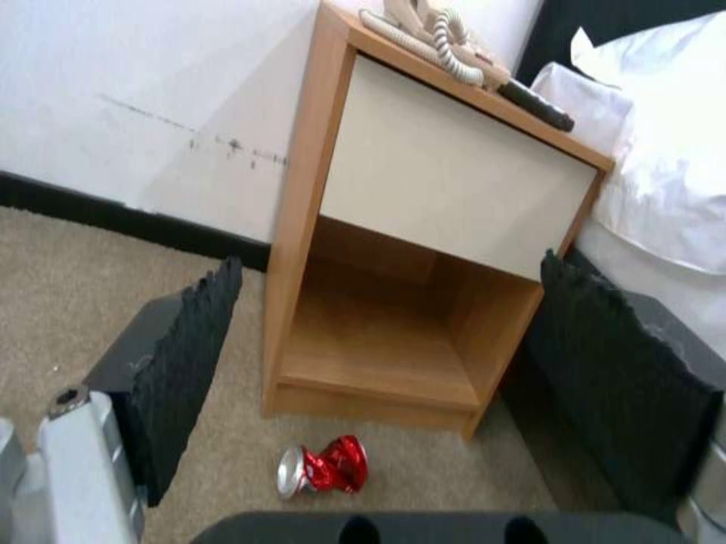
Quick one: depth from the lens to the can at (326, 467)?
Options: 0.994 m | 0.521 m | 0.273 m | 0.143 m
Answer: 0.521 m
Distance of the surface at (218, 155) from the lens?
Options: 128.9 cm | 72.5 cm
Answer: 72.5 cm
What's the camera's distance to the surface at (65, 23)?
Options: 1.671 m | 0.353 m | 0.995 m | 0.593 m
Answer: 0.593 m
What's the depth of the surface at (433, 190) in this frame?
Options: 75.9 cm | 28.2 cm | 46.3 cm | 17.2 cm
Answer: 46.3 cm
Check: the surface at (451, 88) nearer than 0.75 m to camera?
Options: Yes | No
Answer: Yes
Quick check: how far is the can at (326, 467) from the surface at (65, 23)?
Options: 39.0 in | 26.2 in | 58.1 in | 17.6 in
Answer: 26.2 in
